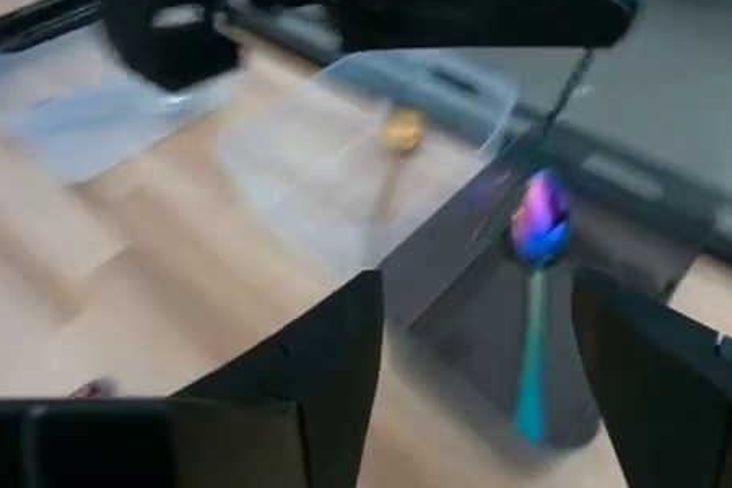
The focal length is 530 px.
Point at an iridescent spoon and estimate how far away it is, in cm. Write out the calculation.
Pixel: (539, 230)
Edges: (515, 421), (547, 171)
Span in the image = √((547 − 515)² + (421 − 171)²) = 252 px
True span ≈ 17.7 cm
Distance from the camera = focal length × true span / span in the image = 530 × 17.7 / 252 = 37.2 cm
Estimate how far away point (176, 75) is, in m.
0.125
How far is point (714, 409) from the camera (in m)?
0.063
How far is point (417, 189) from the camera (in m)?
0.444
